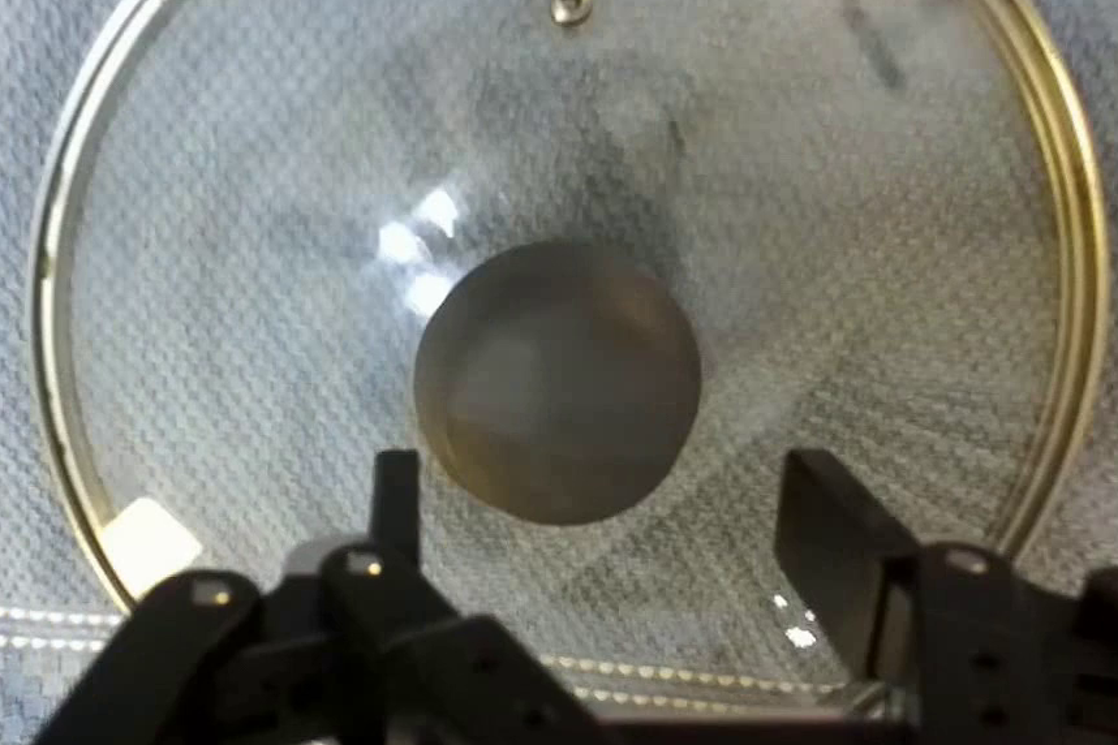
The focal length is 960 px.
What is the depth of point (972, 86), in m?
0.226
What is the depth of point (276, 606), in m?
0.121
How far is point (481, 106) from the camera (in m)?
0.238
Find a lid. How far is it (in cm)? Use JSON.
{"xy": [602, 219], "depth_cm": 24.3}
